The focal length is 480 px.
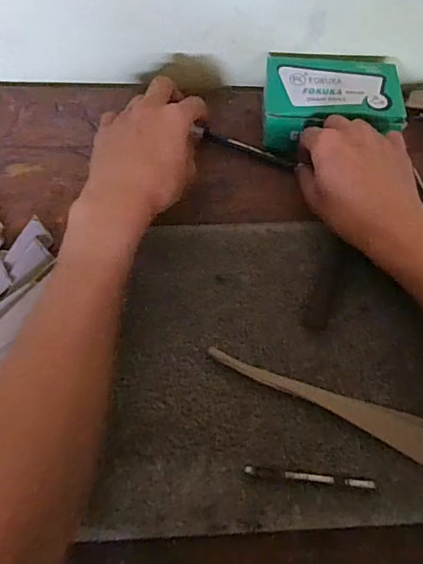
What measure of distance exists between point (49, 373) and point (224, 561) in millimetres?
182

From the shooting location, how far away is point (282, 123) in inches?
15.48

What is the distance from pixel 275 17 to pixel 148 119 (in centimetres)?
14.6

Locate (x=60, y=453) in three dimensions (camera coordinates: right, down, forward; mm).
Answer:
(-78, 89, 280)

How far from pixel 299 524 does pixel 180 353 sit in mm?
136

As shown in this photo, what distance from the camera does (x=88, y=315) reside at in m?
0.305

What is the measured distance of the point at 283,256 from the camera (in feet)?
1.266

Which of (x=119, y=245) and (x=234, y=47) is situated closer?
(x=119, y=245)

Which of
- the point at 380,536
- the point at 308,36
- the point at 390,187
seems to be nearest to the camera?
the point at 390,187

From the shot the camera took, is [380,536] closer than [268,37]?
Yes

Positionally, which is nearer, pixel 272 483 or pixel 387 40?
pixel 272 483

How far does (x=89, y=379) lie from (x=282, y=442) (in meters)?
0.140

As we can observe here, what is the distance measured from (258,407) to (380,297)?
4.98 inches

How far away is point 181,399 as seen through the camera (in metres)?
0.360

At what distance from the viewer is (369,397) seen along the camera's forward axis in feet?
1.165

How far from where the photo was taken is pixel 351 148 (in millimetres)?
329

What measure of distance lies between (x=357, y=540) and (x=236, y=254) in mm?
221

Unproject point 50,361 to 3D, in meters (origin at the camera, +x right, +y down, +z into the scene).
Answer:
(-0.087, 0.042, 0.285)

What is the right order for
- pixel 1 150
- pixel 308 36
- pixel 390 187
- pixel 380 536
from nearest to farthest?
1. pixel 390 187
2. pixel 380 536
3. pixel 308 36
4. pixel 1 150

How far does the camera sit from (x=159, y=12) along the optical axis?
386 millimetres

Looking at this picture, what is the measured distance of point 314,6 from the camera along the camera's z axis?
367 millimetres

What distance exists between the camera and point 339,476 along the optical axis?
0.338 m

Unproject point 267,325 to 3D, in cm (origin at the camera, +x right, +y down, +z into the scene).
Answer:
(4.3, 3.2, 37.3)
